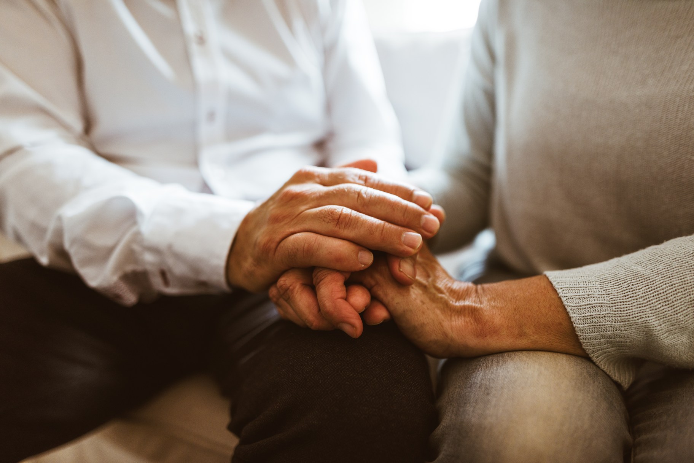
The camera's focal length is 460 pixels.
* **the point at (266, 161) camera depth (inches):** 22
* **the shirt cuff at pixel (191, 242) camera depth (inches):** 17
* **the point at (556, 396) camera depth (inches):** 12
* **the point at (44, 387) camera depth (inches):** 16
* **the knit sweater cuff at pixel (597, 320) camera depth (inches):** 13
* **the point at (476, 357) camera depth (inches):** 14
